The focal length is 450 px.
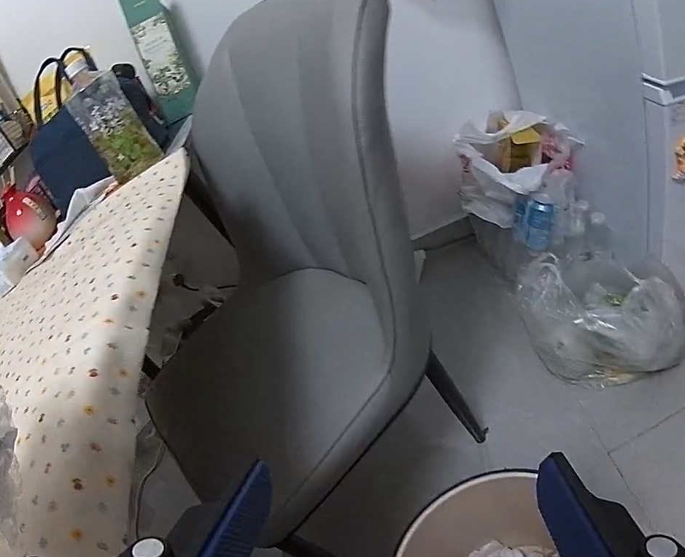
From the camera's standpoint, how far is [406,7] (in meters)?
0.942

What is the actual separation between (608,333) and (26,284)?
3.350ft

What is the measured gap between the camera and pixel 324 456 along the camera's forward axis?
1.664 feet

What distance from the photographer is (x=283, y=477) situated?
508 mm

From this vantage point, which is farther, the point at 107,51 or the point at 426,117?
the point at 426,117

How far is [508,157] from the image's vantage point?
1.005 m

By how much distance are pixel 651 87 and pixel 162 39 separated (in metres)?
0.960

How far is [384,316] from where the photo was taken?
0.538 meters

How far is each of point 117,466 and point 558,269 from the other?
821mm

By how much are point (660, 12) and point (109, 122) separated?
849 mm

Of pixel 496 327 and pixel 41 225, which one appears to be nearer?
pixel 41 225

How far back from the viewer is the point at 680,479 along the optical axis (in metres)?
0.608

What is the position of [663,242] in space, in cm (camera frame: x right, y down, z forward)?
(64.3, -9.6, 74.4)

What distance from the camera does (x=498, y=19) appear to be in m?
0.937

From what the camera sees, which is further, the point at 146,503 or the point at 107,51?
the point at 146,503

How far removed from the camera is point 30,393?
1.014ft

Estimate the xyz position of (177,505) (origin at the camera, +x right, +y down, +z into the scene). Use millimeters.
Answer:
(-503, 634, 1126)

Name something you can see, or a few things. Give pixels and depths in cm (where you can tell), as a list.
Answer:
- round white bin (423,542): 42.0 cm
- white bag (504,162)
- grey chair (314,249): 77.0 cm
